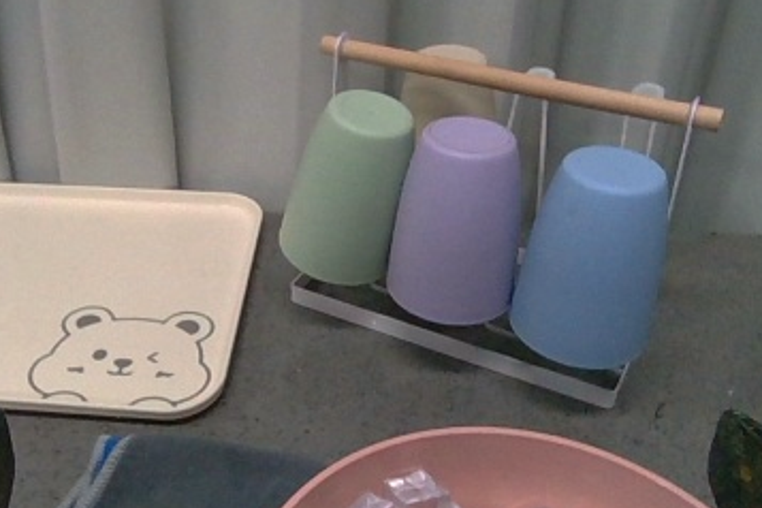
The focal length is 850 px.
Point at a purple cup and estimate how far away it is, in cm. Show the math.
Position in the image: (455, 240)
Edges: (443, 324), (472, 119)
Apparent span = √((472 − 443)² + (324 − 119)²) = 207 px
Actual span ≈ 12.1 cm
Depth = focal length × actual span / apparent span = 850 × 12.1 / 207 = 49.7 cm
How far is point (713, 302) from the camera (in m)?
0.616
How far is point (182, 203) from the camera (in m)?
0.731
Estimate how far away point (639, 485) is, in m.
0.339
